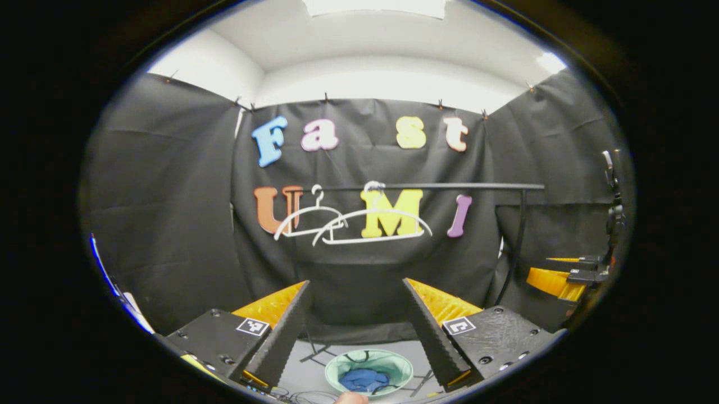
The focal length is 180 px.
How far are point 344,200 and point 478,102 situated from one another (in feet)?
4.589

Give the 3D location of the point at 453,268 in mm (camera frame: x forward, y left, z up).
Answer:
(839, -533, -408)

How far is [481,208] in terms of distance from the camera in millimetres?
825

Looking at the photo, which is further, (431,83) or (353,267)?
(431,83)

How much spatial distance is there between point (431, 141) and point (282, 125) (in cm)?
90.8

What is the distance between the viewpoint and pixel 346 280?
2.914ft

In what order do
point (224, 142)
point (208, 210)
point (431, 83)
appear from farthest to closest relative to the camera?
point (431, 83) > point (224, 142) > point (208, 210)

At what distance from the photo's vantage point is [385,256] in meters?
0.901

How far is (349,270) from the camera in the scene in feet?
2.912

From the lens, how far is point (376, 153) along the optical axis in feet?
3.126

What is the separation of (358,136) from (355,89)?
1.805ft

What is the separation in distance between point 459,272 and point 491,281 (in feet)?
0.858

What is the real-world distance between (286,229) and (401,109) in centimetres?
106.6

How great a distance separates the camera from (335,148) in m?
0.951

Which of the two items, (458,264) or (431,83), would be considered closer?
(458,264)

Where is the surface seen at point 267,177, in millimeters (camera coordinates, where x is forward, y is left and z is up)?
(946, 532, 181)

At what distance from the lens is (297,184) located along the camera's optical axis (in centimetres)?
94.0

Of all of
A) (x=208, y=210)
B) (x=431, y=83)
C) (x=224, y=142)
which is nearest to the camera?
(x=208, y=210)

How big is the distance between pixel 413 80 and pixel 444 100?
42.2cm

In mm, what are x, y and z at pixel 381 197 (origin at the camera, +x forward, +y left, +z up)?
(911, -122, 37)

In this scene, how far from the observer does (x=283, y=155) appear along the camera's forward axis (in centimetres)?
94.1

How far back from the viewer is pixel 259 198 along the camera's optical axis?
0.926m
